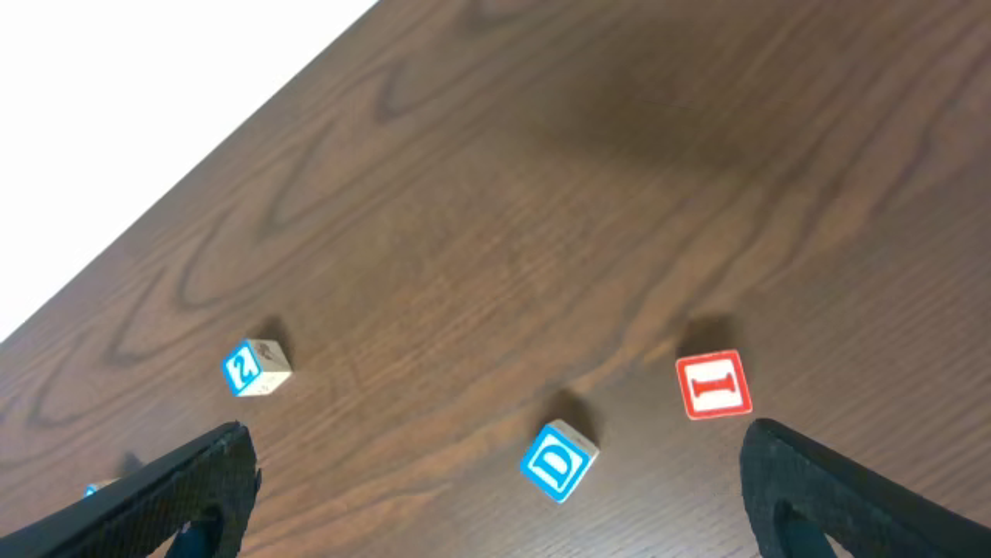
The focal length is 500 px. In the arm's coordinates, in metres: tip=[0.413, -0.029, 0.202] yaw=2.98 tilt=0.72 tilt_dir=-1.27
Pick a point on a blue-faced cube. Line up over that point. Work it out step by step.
Blue-faced cube: pixel (562, 454)
Where the gripper would land: (625, 409)
Offset right in the picture ≈ -0.030 m
Offset up in the picture ≈ -0.023 m
Picture right, in the arm's axes = (cos(yaw), sin(yaw)) = (cos(2.98), sin(2.98)) = (-0.987, 0.161)
Picture up, in the arm's axes = (-sin(yaw), cos(yaw)) = (-0.161, -0.987)
Move = offset right * picture right + offset up * picture up = -0.030 * (-0.987, 0.161) + (-0.023) * (-0.161, -0.987) = (0.033, 0.018) m
Goal = tip + move = (0.413, -0.029) + (0.033, 0.018) = (0.446, -0.011) m
Distance to move = sqrt(0.033^2 + 0.018^2) = 0.038 m
Lined up before the move (within 0.02 m)? 0.038 >= 0.02, so no
